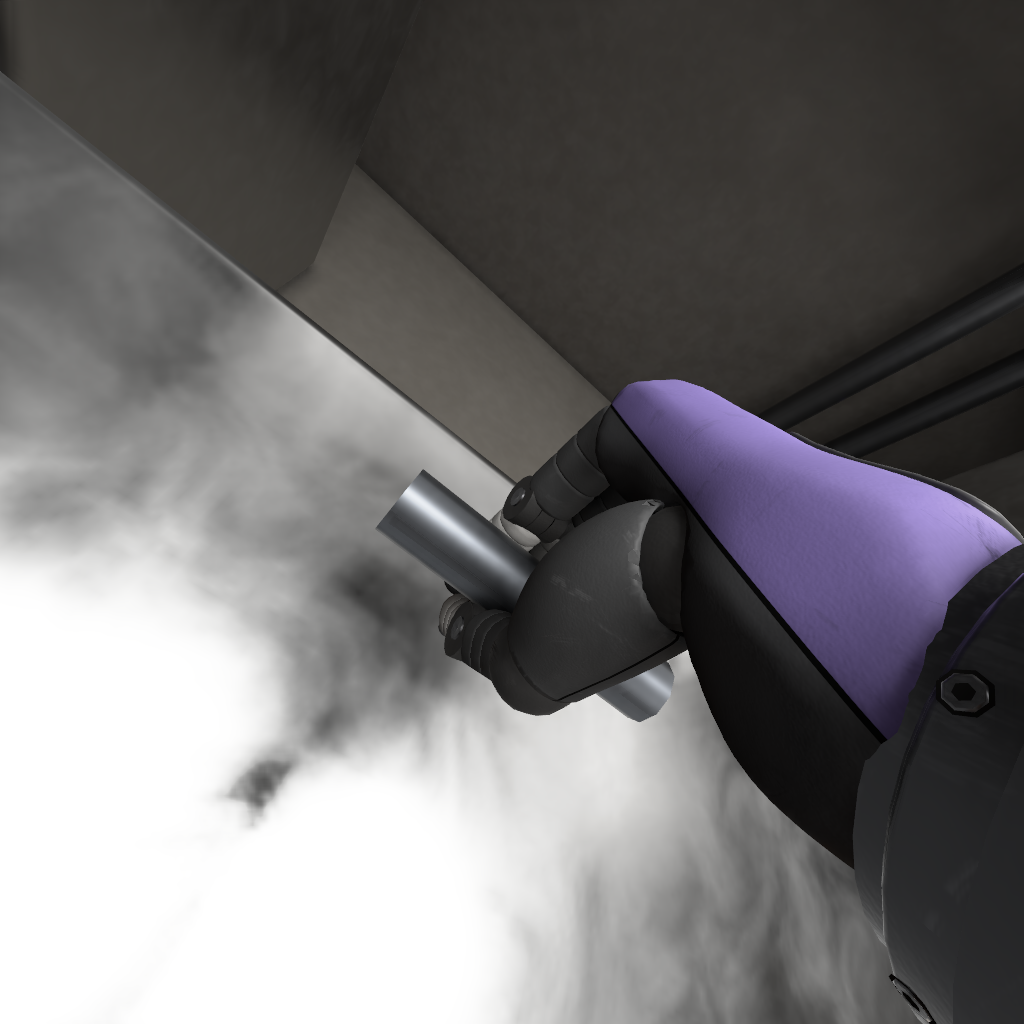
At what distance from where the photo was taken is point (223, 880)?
13.8 cm

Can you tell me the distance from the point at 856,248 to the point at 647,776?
1797 mm

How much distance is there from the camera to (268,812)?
5.89 inches

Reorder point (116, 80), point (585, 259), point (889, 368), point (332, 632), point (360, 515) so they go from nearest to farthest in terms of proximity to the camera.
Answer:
point (332, 632) → point (360, 515) → point (116, 80) → point (889, 368) → point (585, 259)

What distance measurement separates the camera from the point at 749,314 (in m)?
1.68

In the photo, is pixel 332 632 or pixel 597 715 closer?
pixel 332 632

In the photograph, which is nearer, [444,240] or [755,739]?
[755,739]

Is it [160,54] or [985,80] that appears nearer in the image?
[160,54]

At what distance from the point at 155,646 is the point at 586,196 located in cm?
179.5

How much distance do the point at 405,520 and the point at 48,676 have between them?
0.10 metres

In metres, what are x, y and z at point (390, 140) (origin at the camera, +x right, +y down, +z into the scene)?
(-0.396, -1.210, 1.618)

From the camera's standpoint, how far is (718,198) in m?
1.48

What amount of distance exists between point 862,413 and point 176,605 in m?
2.20

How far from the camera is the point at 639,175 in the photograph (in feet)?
4.90

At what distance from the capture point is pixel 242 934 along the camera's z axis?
0.14 m

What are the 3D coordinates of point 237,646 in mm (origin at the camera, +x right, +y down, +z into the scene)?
(-90, 44, 162)

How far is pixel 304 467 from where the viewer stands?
20.2 cm

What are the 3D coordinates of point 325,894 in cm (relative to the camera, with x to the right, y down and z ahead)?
(-5.6, 11.5, 15.0)

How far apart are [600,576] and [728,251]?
1.83m

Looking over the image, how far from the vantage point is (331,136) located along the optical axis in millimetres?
959

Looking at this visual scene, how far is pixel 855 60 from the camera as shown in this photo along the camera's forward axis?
1203mm

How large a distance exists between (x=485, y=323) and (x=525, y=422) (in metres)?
0.41

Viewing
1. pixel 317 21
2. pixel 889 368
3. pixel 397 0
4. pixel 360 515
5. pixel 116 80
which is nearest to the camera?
pixel 360 515
